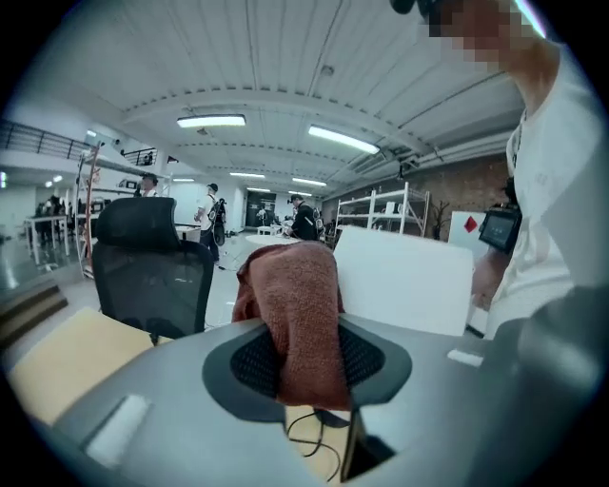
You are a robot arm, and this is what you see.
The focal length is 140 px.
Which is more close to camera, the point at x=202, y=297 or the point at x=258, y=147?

The point at x=202, y=297

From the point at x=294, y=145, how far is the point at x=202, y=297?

Around 12.5 feet

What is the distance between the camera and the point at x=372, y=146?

Around 6.6 feet

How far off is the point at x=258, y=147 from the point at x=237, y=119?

Around 6.3 feet

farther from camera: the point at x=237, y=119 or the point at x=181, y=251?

The point at x=237, y=119

